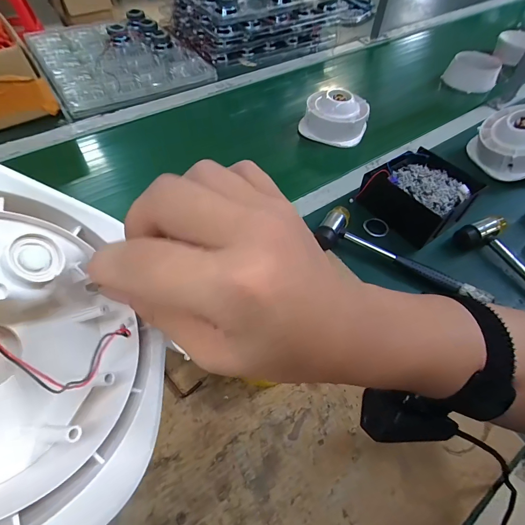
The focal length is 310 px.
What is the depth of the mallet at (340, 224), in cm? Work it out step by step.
Edge pixels: (331, 209), (490, 303)
Actual size ≈ 27.3 cm
Apparent size = √((490 − 331)² + (303 − 209)²) = 185 px
Depth = focal length × actual size ÷ apparent size = 310 × 27.3 ÷ 185 = 45.7 cm
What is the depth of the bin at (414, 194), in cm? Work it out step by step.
Edge pixels: (382, 164), (456, 221)
Actual size ≈ 15.5 cm
Apparent size = √((456 − 382)² + (221 − 164)²) = 93 px
Depth = focal length × actual size ÷ apparent size = 310 × 15.5 ÷ 93 = 51.7 cm
